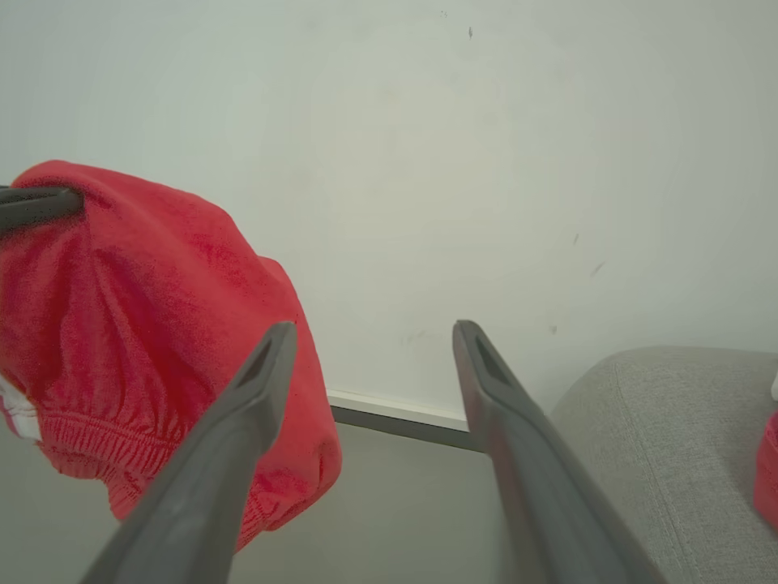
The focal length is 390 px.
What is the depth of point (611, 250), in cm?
45.8
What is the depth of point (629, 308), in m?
0.485
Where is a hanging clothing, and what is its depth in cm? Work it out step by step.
Pixel: (138, 325)
Edges: (55, 469), (250, 245)
Size in the image = √((250 − 55)² + (469 − 245)²) = 297 px
Actual size ≈ 15.0 cm
Depth = focal length × actual size ÷ size in the image = 390 × 15.0 ÷ 297 = 19.7 cm
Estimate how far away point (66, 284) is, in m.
0.178
